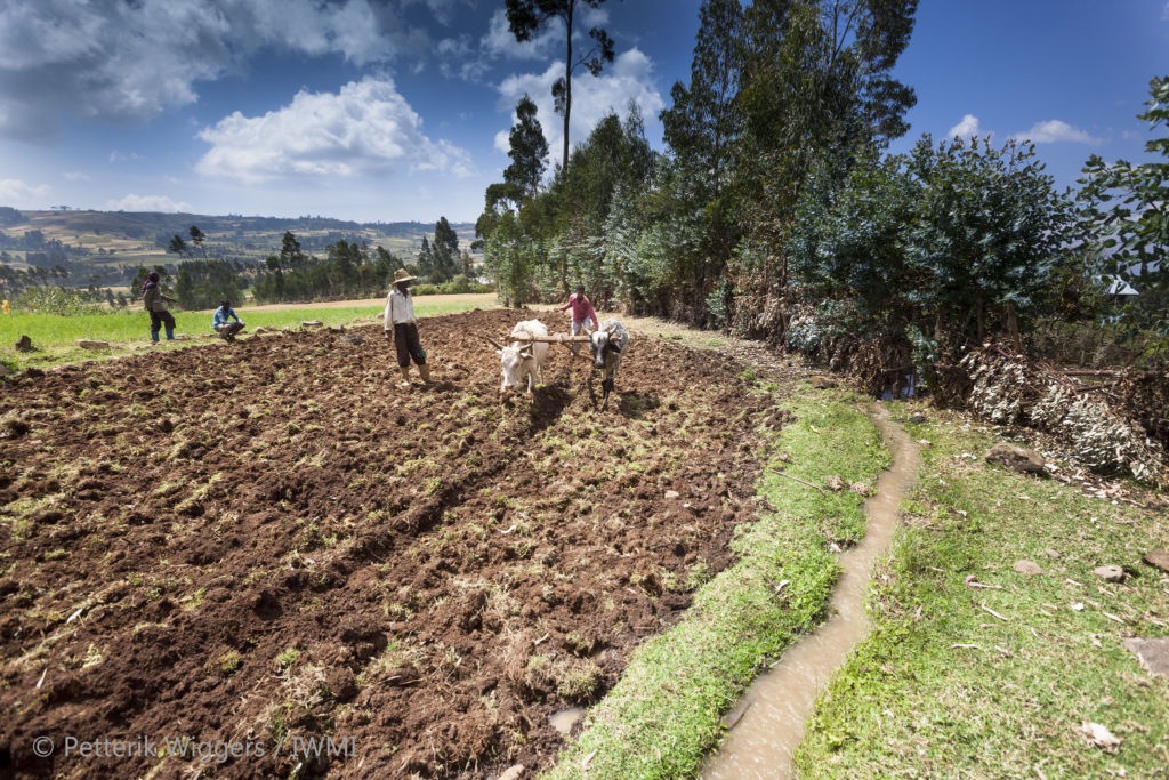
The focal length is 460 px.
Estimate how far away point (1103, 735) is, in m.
2.584
